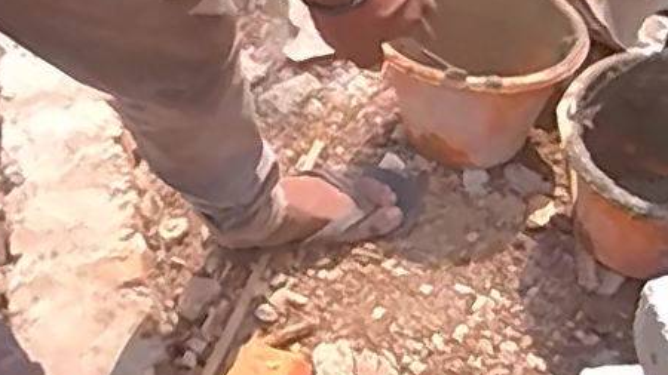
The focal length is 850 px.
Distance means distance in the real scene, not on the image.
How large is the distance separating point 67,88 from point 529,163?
2.084ft

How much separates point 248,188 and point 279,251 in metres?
0.148

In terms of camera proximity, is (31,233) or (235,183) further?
(31,233)

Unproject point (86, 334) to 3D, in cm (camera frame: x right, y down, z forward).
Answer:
(-27.6, 16.5, 98.4)

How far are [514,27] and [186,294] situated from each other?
1.701 ft

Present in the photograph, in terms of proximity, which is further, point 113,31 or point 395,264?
point 395,264

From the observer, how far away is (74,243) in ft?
3.461

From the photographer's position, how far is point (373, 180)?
105.6 centimetres

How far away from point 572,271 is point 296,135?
419mm

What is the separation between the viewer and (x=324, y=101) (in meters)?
1.192

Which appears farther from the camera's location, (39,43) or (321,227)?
(321,227)

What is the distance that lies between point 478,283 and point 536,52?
28.8 centimetres

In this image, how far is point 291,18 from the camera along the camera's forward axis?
1274 mm

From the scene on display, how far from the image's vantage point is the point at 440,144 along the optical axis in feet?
3.383

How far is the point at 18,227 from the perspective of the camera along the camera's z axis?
3.565ft

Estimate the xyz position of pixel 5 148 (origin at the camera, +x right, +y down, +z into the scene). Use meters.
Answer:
(-0.428, -0.051, 1.153)

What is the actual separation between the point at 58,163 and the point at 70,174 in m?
0.024

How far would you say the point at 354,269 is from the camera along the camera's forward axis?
1004 millimetres

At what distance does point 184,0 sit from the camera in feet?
2.060

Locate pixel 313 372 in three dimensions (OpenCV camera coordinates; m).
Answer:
(-0.021, 0.203, 0.942)

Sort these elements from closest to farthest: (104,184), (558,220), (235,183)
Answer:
(235,183) < (558,220) < (104,184)

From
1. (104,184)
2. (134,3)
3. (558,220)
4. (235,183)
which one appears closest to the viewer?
(134,3)

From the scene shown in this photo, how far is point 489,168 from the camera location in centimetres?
105.3
